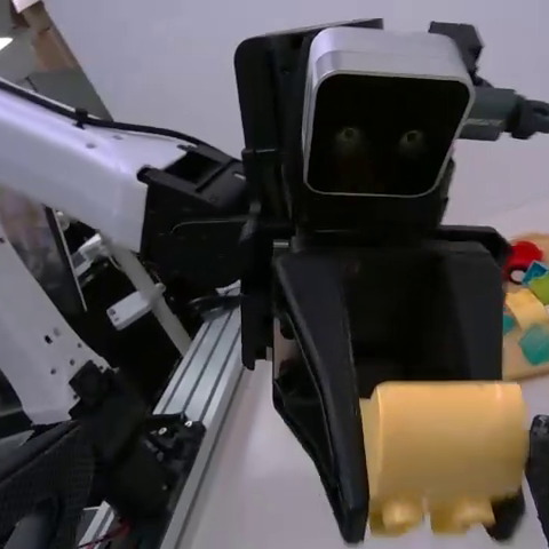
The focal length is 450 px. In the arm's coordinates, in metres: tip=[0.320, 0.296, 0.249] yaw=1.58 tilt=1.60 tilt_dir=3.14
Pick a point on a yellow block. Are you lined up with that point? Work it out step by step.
Yellow block: pixel (445, 452)
Spot straight below the gripper: (333, 489)
Gap right in the image ≈ 0.026 m
Gap up in the image ≈ -0.004 m
Image right, in the arm's axes = (cos(yaw), sin(yaw)) = (cos(1.58), sin(1.58)) = (-0.009, 1.000)
Image up, in the arm's axes = (-sin(yaw), cos(yaw)) = (-1.000, -0.009)
Move = gap right * image right + gap up * image up = 0.026 * (-0.009, 1.000) + (-0.004) * (-1.000, -0.009) = (0.004, 0.026) m
Target = tip + move = (0.320, 0.296) + (0.004, 0.026) = (0.324, 0.322) m
Distance to move = sqrt(0.004^2 + 0.026^2) = 0.026 m
Lined up (within 0.02 m)? 0.026 >= 0.02, so no
